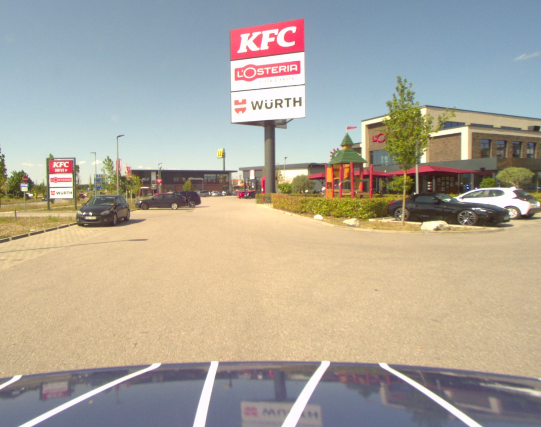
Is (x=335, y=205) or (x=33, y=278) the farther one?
(x=335, y=205)

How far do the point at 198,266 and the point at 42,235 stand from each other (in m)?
8.70

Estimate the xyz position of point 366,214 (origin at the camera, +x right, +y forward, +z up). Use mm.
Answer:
(4447, 17087, -35)

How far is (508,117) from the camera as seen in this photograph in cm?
4130

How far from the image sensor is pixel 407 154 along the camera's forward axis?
1327 cm

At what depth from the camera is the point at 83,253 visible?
8.41 m

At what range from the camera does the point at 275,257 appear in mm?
8355

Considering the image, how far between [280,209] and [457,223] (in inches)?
514

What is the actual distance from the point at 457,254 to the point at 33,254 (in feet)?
36.4

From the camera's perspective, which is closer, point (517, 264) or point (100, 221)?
point (517, 264)

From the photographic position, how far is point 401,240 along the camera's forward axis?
11.3 m

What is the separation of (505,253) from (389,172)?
22.1 m

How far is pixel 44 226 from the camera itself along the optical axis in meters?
14.8

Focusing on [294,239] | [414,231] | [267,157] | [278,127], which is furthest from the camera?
[278,127]

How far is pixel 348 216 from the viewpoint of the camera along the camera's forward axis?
17788 mm

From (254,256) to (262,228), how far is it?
599 cm

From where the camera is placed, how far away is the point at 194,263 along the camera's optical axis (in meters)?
7.50

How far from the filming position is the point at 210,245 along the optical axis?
32.6 feet

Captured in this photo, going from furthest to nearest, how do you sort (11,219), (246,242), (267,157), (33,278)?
1. (267,157)
2. (11,219)
3. (246,242)
4. (33,278)

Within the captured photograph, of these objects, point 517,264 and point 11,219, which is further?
point 11,219

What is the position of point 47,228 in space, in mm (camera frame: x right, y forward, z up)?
(-10531, 13907, -746)

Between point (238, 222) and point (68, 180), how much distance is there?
17174 millimetres

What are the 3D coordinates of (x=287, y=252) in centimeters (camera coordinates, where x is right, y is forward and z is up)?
(35, 908, -104)
